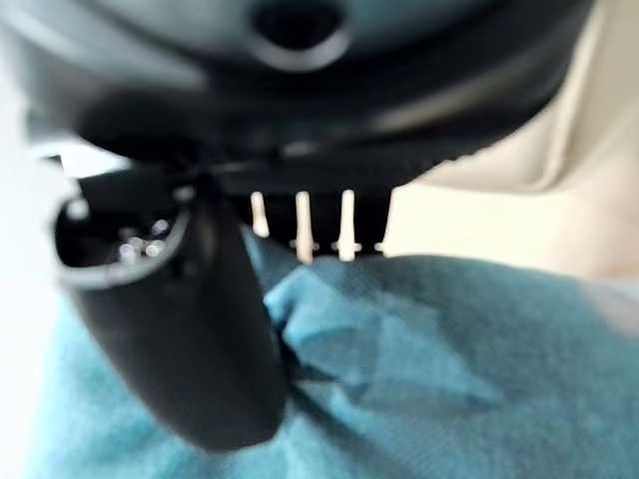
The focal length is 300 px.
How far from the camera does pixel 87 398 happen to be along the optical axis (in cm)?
10.9

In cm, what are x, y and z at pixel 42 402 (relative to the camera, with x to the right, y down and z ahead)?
(-10.1, 5.6, 10.9)

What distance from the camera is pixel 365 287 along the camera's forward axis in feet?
0.357

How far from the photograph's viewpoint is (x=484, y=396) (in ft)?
0.326

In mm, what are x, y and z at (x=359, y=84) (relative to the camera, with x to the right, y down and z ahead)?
(7, -26, 48)

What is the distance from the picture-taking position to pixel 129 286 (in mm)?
59

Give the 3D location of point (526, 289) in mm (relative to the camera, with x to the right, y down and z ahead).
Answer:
(76, 15, 111)

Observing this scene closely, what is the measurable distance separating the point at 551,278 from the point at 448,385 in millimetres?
58

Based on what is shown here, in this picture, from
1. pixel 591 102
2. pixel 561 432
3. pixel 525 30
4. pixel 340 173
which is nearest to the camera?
pixel 525 30

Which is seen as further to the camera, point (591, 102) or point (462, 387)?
point (591, 102)

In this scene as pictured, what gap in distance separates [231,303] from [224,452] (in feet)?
0.190

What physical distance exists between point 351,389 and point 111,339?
7.1 cm

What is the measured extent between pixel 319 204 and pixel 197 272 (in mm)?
72

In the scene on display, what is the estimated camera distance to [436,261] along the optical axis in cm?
11.4

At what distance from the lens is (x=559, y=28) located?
1.81 inches

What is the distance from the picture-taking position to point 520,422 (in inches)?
3.82

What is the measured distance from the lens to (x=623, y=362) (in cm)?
10.2

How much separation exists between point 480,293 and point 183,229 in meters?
0.100

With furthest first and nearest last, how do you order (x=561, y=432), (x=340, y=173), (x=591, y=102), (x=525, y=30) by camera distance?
1. (x=591, y=102)
2. (x=561, y=432)
3. (x=340, y=173)
4. (x=525, y=30)

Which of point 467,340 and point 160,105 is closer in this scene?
point 160,105

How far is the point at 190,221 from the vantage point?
0.062m

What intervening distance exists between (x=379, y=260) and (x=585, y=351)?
0.077 m

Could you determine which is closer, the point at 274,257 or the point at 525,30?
the point at 525,30
